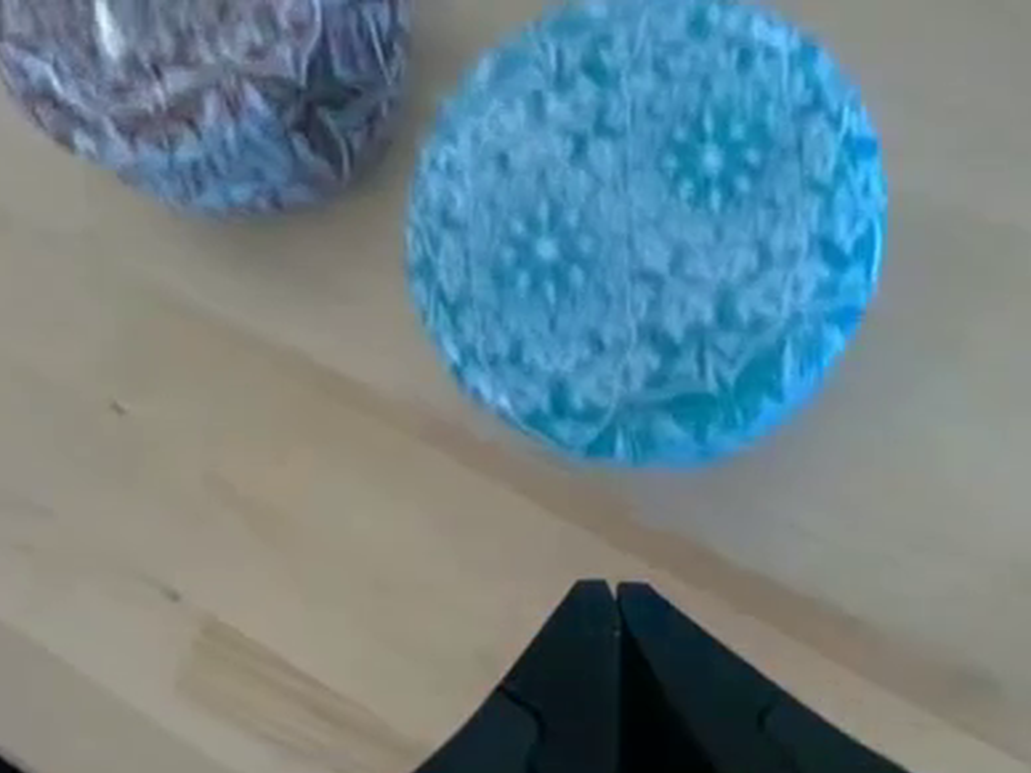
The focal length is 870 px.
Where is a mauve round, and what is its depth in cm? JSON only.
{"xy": [227, 96], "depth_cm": 12.4}
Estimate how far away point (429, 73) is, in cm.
31.4
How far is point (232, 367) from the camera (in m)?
0.325
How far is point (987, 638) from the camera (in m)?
0.271
